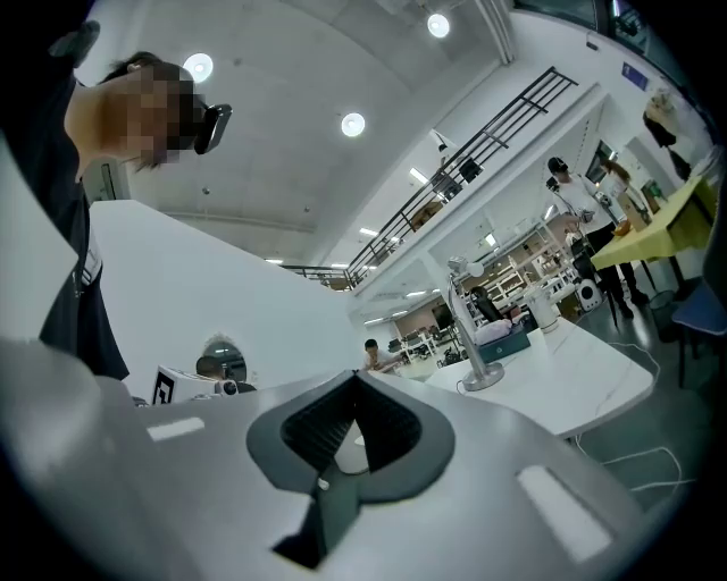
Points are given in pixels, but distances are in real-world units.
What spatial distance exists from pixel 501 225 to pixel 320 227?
570.6cm

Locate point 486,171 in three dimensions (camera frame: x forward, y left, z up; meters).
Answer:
(2.196, -2.133, 1.935)

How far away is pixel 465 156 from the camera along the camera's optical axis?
266.2cm

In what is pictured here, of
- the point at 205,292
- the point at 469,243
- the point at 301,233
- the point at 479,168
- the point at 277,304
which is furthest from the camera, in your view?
the point at 301,233

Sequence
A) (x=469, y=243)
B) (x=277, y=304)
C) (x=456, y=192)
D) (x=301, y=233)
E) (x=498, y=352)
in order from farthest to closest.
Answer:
(x=301, y=233) > (x=469, y=243) > (x=456, y=192) > (x=277, y=304) > (x=498, y=352)

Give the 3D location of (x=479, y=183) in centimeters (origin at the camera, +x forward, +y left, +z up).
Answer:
(232.5, -203.8, 176.0)

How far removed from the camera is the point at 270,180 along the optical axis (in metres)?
4.092

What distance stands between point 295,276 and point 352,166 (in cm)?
404.0

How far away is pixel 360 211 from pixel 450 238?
309.1 cm

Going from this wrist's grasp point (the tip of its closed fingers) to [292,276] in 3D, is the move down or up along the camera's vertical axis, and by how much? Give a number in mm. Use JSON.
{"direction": "up", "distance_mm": 202}

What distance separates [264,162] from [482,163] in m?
5.018

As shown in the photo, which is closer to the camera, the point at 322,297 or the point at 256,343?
the point at 256,343

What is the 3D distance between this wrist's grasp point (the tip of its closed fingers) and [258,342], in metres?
1.953

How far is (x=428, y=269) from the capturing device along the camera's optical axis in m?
3.245

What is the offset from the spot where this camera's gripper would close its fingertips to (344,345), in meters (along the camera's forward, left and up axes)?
(2.243, 0.209, -0.780)

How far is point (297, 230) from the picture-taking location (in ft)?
19.605

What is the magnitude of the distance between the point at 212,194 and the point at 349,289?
496.2cm

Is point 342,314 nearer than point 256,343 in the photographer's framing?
No

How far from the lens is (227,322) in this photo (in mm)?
1524

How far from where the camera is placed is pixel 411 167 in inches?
182.46

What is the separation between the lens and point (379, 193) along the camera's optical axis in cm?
525.9

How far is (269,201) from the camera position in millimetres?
4610

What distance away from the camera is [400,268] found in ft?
12.307

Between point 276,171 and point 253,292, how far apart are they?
3.924 m

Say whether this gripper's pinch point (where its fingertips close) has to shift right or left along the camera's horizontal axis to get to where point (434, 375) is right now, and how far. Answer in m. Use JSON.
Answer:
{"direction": "right", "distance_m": 0.417}

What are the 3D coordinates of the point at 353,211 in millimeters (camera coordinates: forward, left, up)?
(5089, 193, 2326)
